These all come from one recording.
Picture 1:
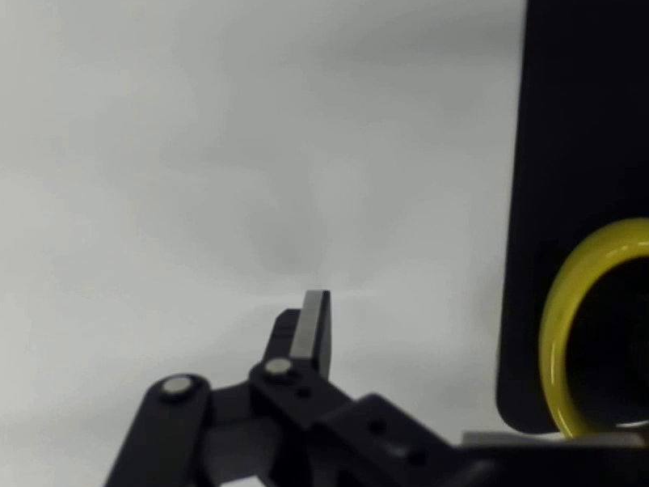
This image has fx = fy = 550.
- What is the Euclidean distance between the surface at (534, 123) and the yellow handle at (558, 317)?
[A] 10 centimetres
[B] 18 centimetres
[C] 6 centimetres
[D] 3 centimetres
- C
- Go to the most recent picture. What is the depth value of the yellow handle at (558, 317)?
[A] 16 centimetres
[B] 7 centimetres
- A
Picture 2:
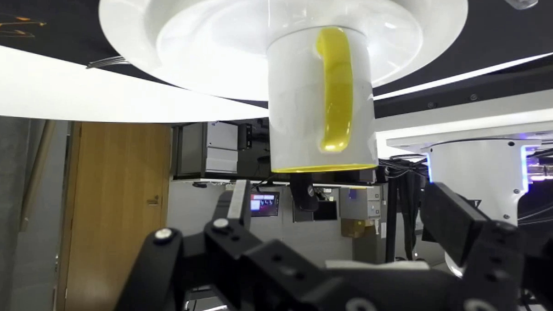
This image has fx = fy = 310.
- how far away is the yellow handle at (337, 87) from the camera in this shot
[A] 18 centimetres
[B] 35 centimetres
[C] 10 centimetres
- A
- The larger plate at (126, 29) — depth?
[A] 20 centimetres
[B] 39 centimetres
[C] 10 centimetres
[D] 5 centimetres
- A
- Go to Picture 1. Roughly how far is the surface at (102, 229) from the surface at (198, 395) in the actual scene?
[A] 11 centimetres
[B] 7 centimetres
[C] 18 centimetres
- B
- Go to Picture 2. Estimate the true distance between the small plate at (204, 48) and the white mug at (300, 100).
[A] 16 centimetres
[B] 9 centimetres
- B
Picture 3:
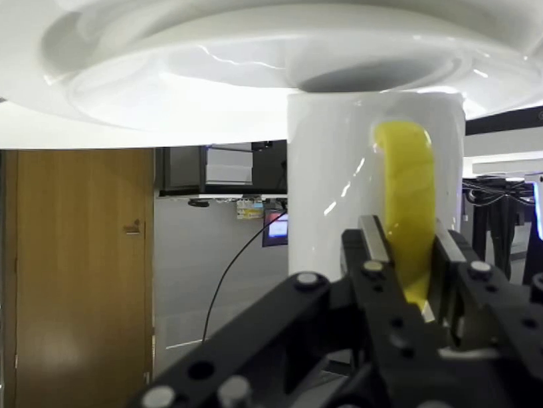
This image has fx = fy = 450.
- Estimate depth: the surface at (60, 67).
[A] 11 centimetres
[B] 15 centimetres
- B
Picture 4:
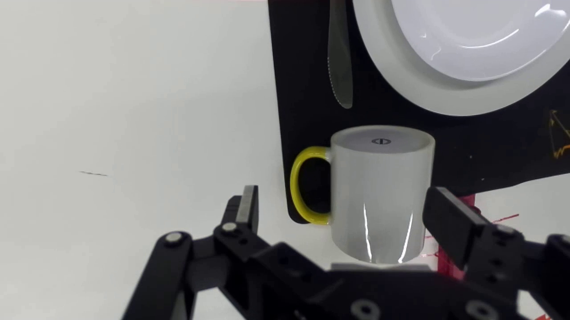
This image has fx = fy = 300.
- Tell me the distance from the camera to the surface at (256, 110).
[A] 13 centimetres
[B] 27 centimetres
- B
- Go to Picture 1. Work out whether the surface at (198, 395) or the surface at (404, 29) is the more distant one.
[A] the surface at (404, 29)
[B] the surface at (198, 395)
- A
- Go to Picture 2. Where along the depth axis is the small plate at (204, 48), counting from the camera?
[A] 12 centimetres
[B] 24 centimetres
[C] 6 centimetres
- B
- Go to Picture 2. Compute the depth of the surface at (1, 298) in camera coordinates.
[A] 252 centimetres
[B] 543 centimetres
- A
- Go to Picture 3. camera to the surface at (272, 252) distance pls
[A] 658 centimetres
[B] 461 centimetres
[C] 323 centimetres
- B
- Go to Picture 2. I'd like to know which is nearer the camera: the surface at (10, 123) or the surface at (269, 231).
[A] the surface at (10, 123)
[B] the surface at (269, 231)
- A
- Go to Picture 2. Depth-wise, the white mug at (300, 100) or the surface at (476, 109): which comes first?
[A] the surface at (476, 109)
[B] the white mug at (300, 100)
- B
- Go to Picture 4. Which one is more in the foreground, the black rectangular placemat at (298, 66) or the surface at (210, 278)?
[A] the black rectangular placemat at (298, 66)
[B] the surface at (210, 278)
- B
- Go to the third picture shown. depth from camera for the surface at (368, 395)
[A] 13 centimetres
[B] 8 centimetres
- B
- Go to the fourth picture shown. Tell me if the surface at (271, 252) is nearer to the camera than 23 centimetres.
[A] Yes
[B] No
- A
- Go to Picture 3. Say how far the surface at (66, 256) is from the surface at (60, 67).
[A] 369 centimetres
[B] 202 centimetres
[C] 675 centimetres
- A
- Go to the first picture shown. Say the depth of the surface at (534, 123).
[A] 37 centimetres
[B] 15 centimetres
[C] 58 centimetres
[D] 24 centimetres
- B
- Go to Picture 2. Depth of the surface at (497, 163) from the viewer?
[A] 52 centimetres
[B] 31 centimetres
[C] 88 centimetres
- A
